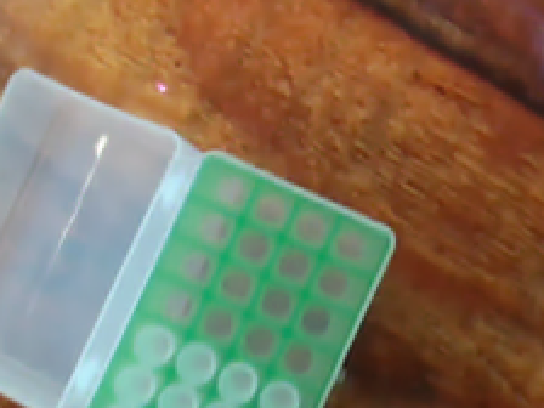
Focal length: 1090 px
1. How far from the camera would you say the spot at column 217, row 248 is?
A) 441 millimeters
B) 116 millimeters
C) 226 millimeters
A
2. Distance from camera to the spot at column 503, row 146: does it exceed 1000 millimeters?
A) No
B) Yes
A
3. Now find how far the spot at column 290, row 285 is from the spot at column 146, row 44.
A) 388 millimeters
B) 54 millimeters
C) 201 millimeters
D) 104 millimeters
C
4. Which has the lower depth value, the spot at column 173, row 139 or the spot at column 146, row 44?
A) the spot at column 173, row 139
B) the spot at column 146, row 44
A
